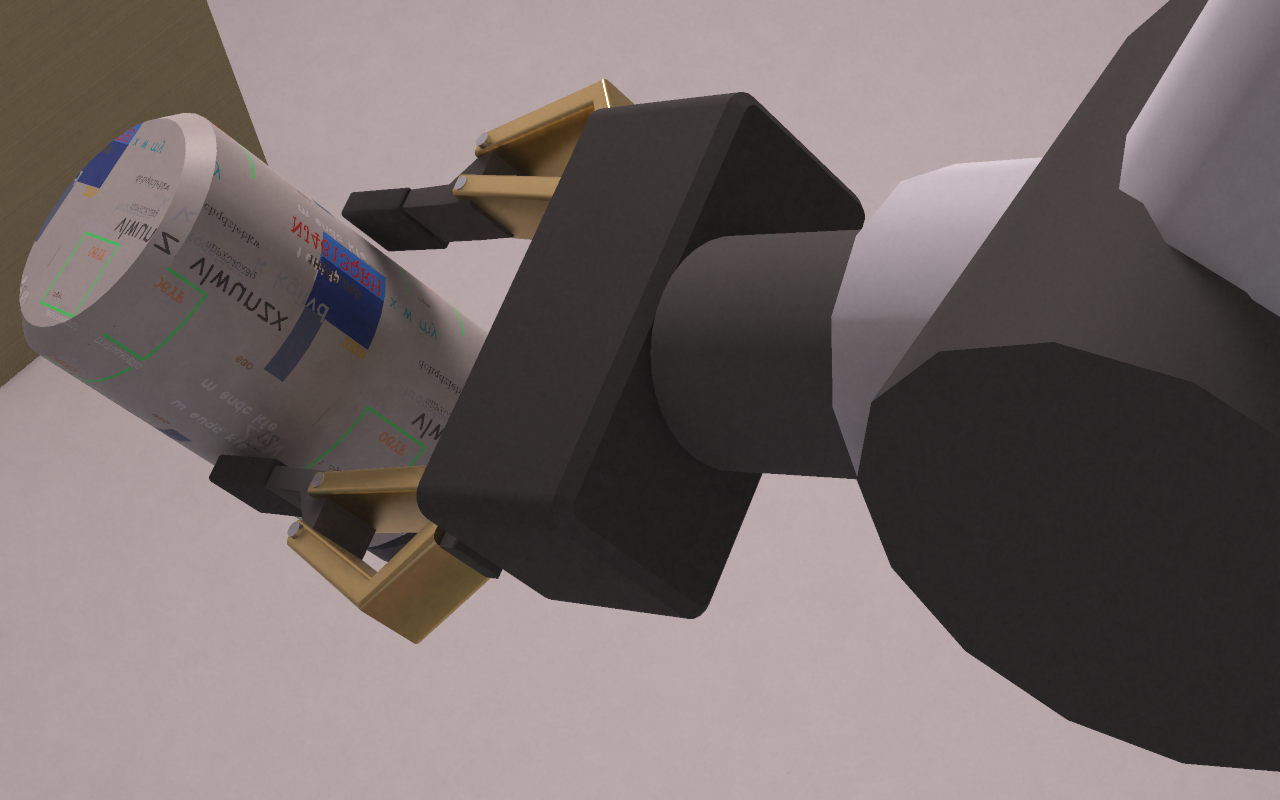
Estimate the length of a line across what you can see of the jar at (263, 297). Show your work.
Physical span ≈ 8.0 cm
Edge pixels: (174, 439), (321, 207)
Span in the image = √((321 - 174)² + (439 - 207)²) = 275 px
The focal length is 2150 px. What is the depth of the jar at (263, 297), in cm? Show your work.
Depth = focal length · physical span / span in the image = 2150 · 8.0 / 275 = 62.5 cm
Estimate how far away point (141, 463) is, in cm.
248.6
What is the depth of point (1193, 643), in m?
0.385
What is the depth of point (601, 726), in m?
2.109
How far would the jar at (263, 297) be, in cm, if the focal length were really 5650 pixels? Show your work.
Depth = focal length · physical span / span in the image = 5650 · 8.0 / 275 = 164.4 cm
